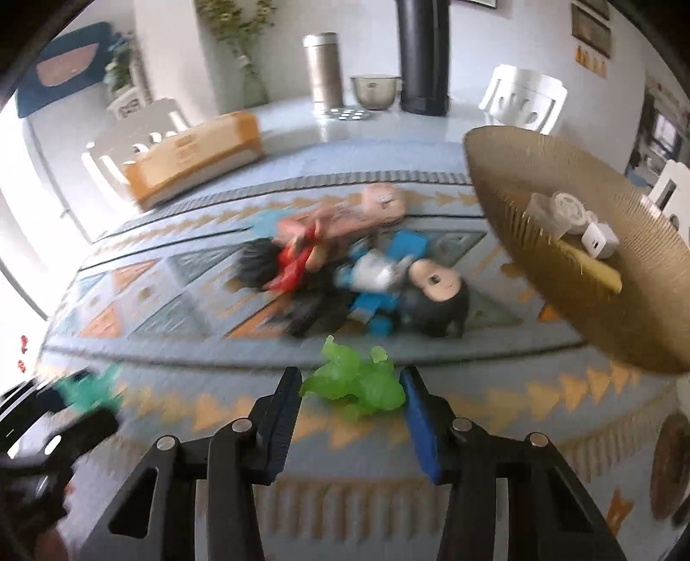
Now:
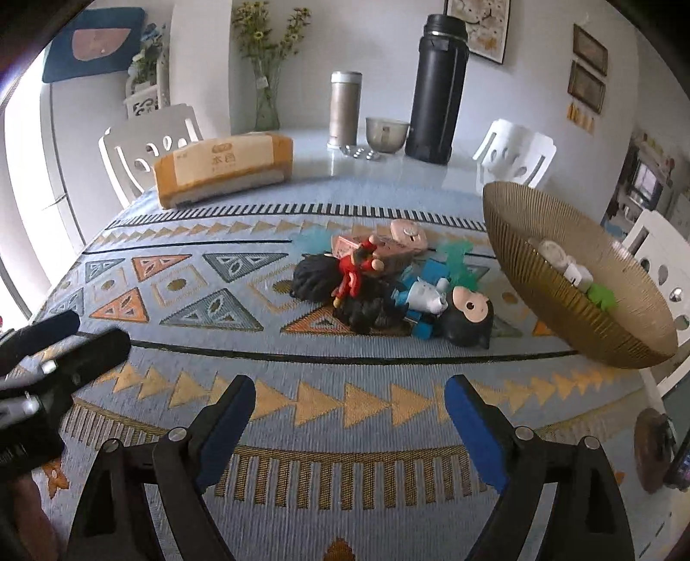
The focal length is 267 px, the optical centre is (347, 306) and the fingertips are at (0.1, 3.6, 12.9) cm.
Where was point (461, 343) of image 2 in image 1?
[426, 333]
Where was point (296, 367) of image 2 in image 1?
[236, 378]
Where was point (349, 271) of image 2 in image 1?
[291, 260]
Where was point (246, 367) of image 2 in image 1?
[190, 381]
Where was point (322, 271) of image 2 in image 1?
[265, 262]
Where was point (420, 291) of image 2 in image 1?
[367, 264]
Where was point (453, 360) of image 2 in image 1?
[420, 361]
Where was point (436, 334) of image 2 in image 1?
[398, 328]
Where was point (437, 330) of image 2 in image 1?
[398, 324]
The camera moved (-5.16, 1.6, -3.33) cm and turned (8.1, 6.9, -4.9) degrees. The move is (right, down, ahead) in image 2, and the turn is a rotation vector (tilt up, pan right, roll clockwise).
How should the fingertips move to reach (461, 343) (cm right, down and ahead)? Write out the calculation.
Match in image 1: (426, 333)
Lens distortion: too large to triangulate
Depth: about 15.8 cm
Right of the camera: about 7.2 cm
Down from the camera: about 2.4 cm
From the fingertips = (right, down, depth) - fingertips = (7.2, 2.4, 15.8) - (0.1, 3.6, 12.9) = (7.1, -1.2, 2.9) cm
Between the fingers? no
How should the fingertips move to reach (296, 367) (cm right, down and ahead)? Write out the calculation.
Match in image 1: (236, 378)
Lens distortion: too large to triangulate
Depth: about 15.4 cm
Right of the camera = (x - centre x) * depth / focal length = (296 - 347) * 15.4 / 267 = -2.9 cm
Down from the camera = (y - centre y) * depth / focal length = (367 - 306) * 15.4 / 267 = 3.5 cm
From the fingertips = (right, down, depth) - fingertips = (-2.9, 3.5, 15.4) - (0.1, 3.6, 12.9) = (-3.0, -0.1, 2.5) cm
Between the fingers? no
